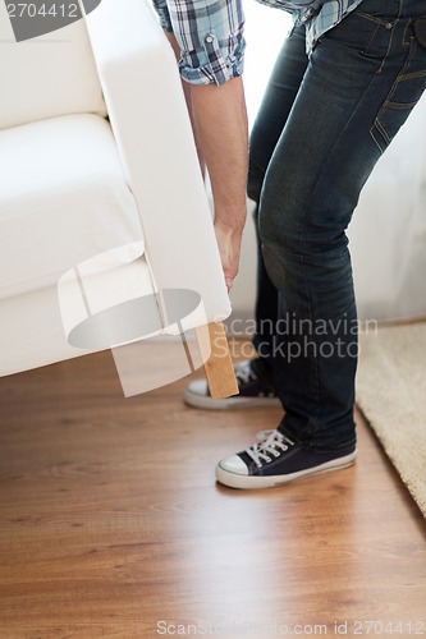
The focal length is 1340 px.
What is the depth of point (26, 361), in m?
2.456
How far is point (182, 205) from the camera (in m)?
2.388
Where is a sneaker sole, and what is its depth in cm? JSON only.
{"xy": [276, 479], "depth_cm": 273.0}
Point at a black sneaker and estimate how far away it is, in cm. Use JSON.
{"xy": [279, 463], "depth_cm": 274.1}
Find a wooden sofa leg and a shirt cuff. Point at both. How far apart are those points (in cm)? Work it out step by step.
Wooden sofa leg: pixel (218, 361), depth ≈ 254.6 cm
Shirt cuff: pixel (214, 60), depth ≈ 236.2 cm
Difference across the image ≈ 53.7 cm
Depth difference = 254.6 - 236.2 = 18.4 cm
Straight-line distance = √(difference across the image² + depth difference²) = √(53.7² + 18.4²) = 56.8 cm
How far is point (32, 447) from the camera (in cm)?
291.7
